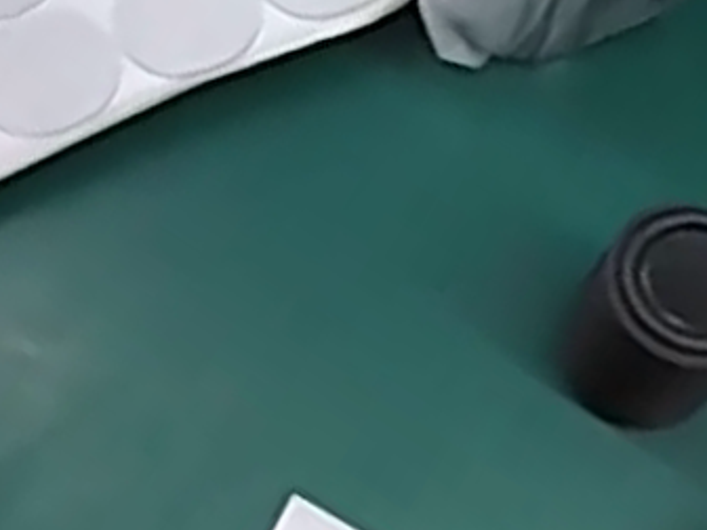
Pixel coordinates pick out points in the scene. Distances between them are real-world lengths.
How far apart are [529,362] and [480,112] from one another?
6.7 cm

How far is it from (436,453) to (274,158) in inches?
3.35

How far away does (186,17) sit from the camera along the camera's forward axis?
41.1 cm

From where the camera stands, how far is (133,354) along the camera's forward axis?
0.38 metres

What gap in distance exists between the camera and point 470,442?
0.39 metres

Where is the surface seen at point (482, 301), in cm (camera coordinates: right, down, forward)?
(3.3, 0.9, 39.5)

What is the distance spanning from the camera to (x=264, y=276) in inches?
15.28

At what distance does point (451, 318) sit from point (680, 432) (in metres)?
0.06

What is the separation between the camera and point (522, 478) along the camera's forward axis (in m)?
0.39

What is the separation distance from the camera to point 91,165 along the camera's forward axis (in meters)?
0.40

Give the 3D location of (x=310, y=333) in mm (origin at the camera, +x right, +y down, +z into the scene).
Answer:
(-11, 17, 387)

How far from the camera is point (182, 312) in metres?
0.39

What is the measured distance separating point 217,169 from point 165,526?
9.1cm

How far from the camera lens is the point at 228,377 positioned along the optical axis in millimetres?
383

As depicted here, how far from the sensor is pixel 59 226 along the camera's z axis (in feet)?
1.28

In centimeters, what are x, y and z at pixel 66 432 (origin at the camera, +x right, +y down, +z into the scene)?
(-7.1, 4.1, 37.9)

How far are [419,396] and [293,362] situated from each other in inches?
1.30
